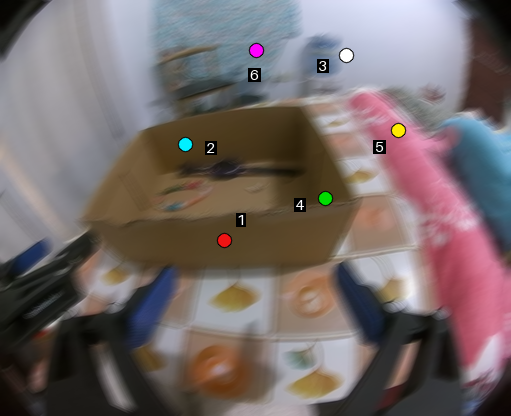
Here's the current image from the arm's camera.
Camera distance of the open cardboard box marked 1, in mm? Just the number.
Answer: 179
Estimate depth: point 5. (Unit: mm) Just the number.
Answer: 353
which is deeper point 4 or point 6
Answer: point 6
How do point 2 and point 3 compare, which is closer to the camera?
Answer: point 2
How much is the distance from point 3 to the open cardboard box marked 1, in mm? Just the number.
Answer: 1965
